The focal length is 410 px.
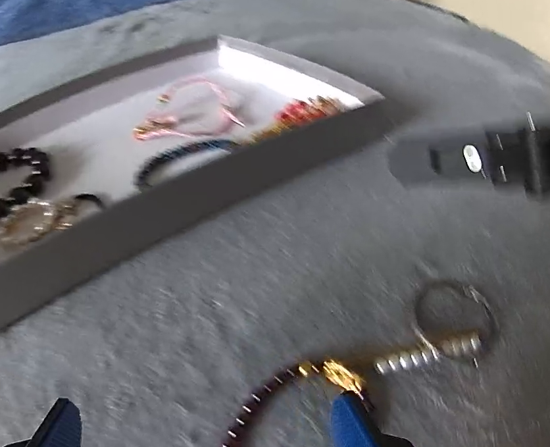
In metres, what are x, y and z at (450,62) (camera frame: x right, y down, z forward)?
(0.246, -0.228, 0.492)

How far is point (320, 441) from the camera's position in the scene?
131 mm

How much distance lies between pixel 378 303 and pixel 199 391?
0.297 ft

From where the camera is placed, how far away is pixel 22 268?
14.7 centimetres

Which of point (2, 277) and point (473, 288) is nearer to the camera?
point (2, 277)

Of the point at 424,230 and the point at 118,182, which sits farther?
the point at 118,182

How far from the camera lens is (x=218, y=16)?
61.6 centimetres

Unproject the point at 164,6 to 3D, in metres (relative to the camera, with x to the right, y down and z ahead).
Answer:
(-0.213, -0.482, 0.769)

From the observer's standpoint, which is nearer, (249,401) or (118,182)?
(249,401)

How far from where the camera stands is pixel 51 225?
0.665ft

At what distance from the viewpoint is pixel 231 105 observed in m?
0.325

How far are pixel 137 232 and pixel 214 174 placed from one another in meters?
0.048

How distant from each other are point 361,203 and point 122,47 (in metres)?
0.415

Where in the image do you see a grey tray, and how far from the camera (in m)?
(142, 232), 0.187 m

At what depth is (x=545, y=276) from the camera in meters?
0.201

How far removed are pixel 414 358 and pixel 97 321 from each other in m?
0.140

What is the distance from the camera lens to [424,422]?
0.138 metres

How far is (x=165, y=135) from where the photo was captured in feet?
0.938
